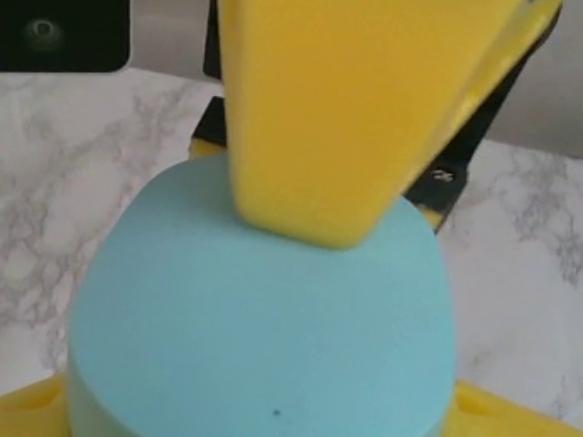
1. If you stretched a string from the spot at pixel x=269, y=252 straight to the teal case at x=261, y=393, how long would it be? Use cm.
1.8 cm
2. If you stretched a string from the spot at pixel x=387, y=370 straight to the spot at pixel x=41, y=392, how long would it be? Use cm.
4.1 cm
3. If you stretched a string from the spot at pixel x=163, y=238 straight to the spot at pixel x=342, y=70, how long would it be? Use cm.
2.8 cm
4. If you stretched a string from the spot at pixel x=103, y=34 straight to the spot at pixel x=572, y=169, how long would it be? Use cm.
58.6 cm
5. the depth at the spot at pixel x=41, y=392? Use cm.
7.7 cm
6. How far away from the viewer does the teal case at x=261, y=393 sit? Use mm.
59 mm
